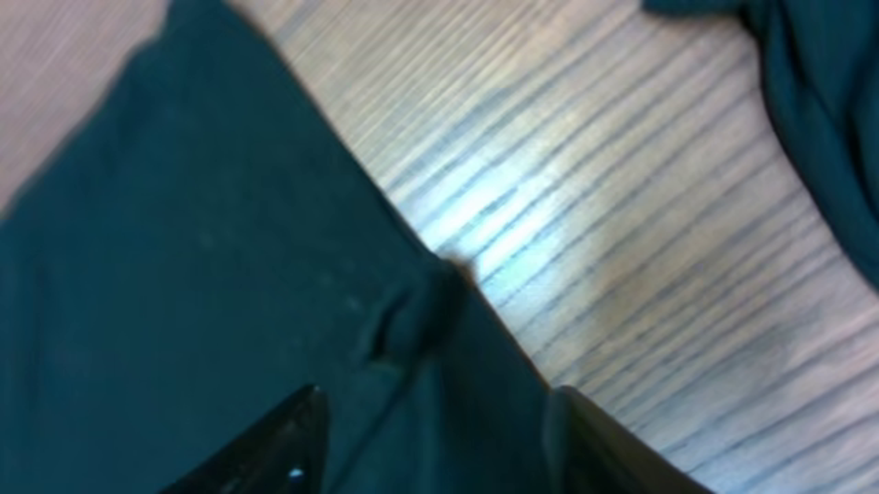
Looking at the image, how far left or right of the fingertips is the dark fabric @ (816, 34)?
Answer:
Right by 105mm
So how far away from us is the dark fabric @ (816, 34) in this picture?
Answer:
About 122mm
